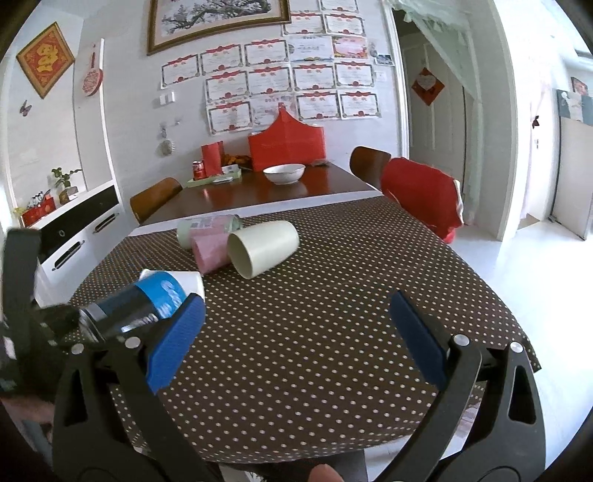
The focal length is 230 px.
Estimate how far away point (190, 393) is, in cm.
17.6
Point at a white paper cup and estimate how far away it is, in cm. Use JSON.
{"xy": [190, 280], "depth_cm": 28.6}
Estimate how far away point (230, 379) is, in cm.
19.7
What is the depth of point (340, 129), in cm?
135.3
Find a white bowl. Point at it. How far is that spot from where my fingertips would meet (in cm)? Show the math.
Where the fingertips would meet: at (300, 291), depth ≈ 12.9 cm
White bowl: at (287, 173), depth ≈ 84.7 cm
Ahead = object depth - fingertip depth = 84.7 - 12.9 = 71.8 cm
Right of the fingertips ≈ -4.1 cm
Down from the fingertips ≈ -24.3 cm
Distance = √(ahead² + right² + down²) = √(71.8² + (-4.1)² + (-24.3)²) = 75.9 cm
